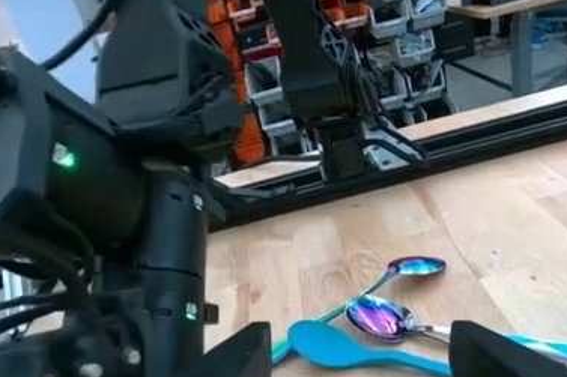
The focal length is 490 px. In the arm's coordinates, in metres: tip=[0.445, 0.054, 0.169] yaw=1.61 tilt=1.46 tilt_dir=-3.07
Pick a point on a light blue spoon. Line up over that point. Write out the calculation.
Light blue spoon: at (346, 346)
Where the gripper would land: below the picture
Error right in the picture ~ -0.027 m
Error up in the picture ~ 0.191 m
Picture right, in the arm's axes = (cos(yaw), sin(yaw)) = (cos(1.61), sin(1.61)) = (-0.039, 0.999)
Picture up, in the arm's axes = (-sin(yaw), cos(yaw)) = (-0.999, -0.039)
Move = error right * picture right + error up * picture up = -0.027 * (-0.039, 0.999) + 0.191 * (-0.999, -0.039) = (-0.190, -0.034) m
Target = tip + move = (0.445, 0.054) + (-0.190, -0.034) = (0.255, 0.020) m
Length of the move = sqrt((-0.190)**2 + (-0.034)**2) = 0.193 m
Lined up before the move (within 0.02 m)? 0.193 >= 0.02, so no
